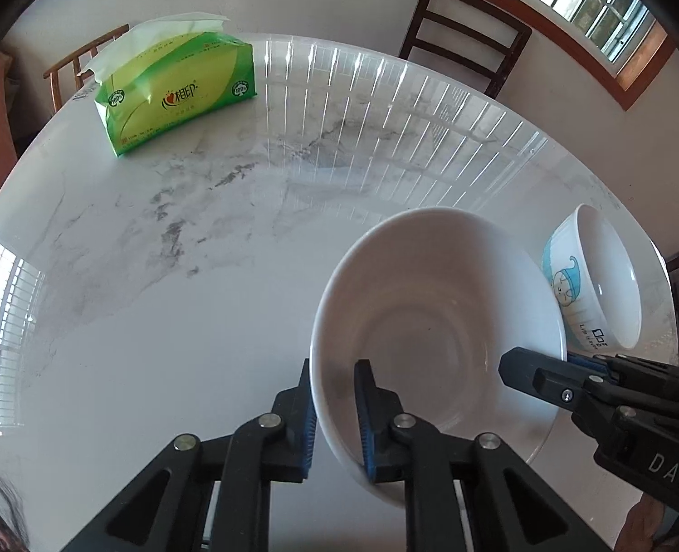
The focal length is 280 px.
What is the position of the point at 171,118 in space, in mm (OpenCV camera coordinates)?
(-134, -130, 169)

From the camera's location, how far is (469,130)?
0.25 metres

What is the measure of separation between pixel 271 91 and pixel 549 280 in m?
0.28

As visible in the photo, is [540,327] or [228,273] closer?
[540,327]

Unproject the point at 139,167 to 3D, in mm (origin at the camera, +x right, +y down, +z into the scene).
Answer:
(-157, -89, 166)

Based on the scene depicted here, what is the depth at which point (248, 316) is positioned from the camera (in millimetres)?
141

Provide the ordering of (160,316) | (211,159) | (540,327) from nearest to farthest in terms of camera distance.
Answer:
(540,327) → (160,316) → (211,159)

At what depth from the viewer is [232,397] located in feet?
0.41

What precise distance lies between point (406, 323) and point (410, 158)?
140 millimetres

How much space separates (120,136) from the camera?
148 mm

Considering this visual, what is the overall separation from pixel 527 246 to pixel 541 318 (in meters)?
0.12

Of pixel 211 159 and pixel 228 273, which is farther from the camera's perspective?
pixel 211 159

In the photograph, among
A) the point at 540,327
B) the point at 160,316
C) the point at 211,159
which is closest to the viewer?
the point at 540,327

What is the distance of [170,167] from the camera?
0.17 meters

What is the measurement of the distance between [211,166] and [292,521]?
231 millimetres

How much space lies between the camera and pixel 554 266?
0.15 metres

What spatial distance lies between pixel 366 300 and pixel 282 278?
51 mm

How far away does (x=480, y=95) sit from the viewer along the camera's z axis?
0.972ft

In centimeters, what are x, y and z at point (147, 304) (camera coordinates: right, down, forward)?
(-11.1, 1.5, 13.3)

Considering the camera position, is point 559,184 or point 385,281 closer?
point 385,281

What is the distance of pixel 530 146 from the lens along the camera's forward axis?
0.890ft

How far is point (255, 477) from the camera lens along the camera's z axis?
51 millimetres

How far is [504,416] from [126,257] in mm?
236
